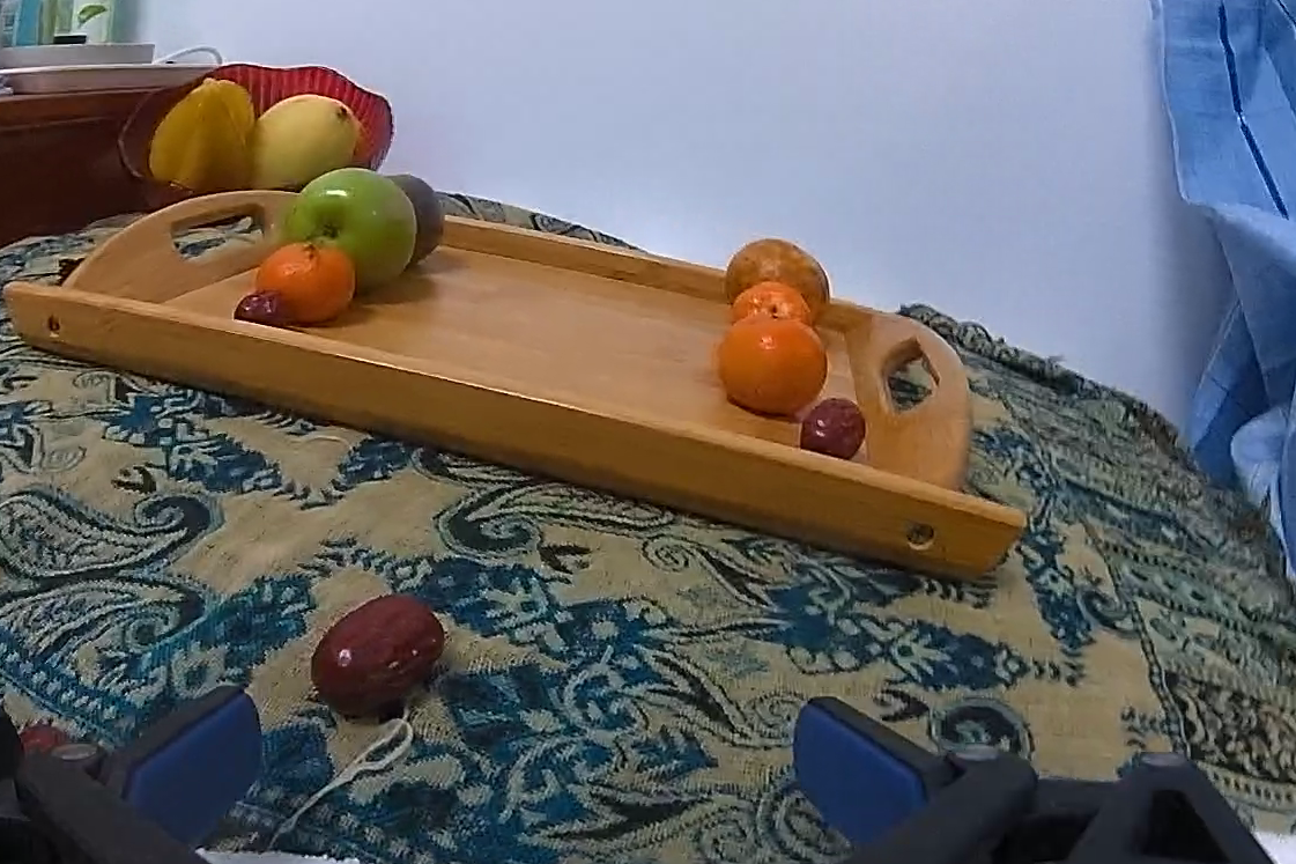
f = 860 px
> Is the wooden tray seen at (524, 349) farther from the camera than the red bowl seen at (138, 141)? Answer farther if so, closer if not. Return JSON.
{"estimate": "closer"}
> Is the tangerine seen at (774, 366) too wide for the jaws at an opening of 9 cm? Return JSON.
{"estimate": false}
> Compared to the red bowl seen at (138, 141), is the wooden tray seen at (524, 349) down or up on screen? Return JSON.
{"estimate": "down"}
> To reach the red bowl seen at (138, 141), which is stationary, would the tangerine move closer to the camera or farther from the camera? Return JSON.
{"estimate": "farther"}
